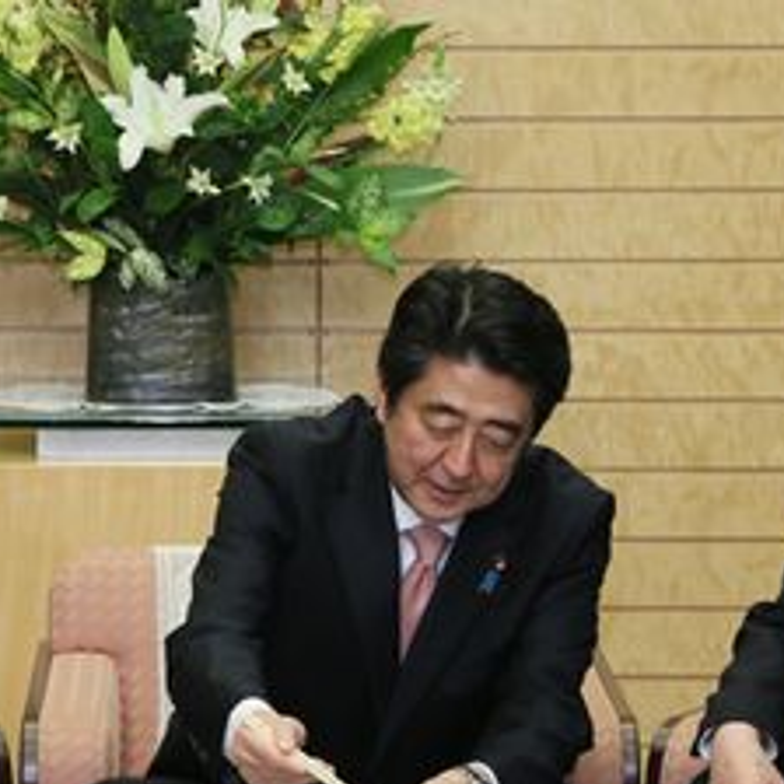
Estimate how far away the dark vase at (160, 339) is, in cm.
513.3
